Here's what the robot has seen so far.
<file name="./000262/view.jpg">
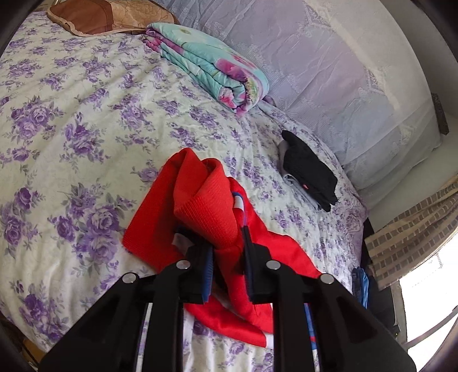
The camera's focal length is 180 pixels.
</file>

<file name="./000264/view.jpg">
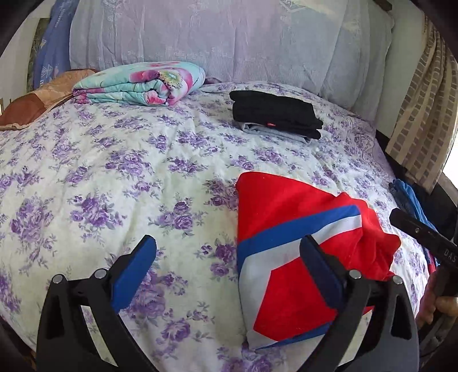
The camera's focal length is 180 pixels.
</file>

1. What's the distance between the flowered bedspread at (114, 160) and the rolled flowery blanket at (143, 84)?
34.7 centimetres
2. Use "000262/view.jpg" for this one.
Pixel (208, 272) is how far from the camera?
7.6 centimetres
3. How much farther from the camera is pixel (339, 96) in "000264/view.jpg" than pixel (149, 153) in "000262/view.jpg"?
52.1 centimetres
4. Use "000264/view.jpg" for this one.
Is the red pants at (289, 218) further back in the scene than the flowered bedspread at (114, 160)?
No
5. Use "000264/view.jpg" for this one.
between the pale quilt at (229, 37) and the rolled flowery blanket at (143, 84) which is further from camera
The pale quilt
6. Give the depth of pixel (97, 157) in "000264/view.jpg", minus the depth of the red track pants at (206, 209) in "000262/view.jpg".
12.1 centimetres
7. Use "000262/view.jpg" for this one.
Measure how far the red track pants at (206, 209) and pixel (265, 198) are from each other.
28.6 centimetres
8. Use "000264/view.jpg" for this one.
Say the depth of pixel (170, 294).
11.9 centimetres
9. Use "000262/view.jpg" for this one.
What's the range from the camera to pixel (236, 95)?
43.5 centimetres
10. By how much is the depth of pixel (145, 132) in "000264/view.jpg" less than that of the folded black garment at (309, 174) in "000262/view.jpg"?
20.2 centimetres
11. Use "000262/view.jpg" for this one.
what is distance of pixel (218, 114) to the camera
38.0 centimetres
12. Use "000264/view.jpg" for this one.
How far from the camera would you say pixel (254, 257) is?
14.1 centimetres
